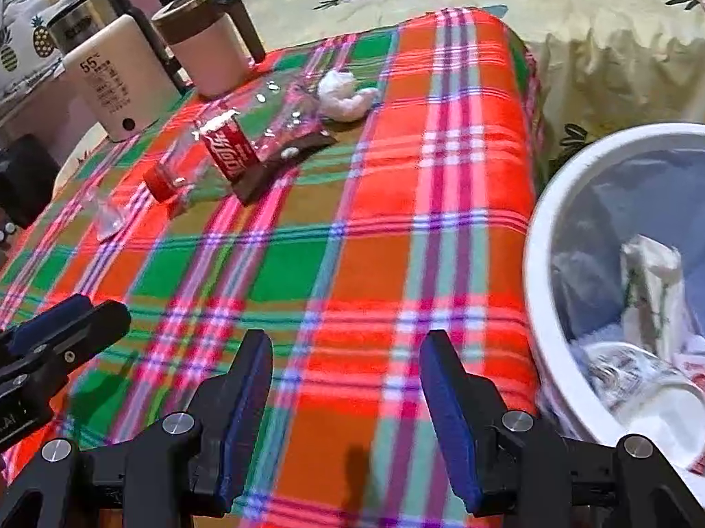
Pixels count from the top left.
### If this image were projected onto a thin translucent screen, which side of the kettle seen at (198, 26) would the white tissue seen at (342, 103) seem to be on, right or left, to someone standing beside the projector?
right

### To decrease the gap between the kettle seen at (198, 26) and the white tissue seen at (342, 103) by moving only the kettle seen at (198, 26), do I sweep it right or left in the image?
right

### A crop window starts centred on the image; to bring it closer to the white bin seen at (586, 416), should it slide right or left?
right

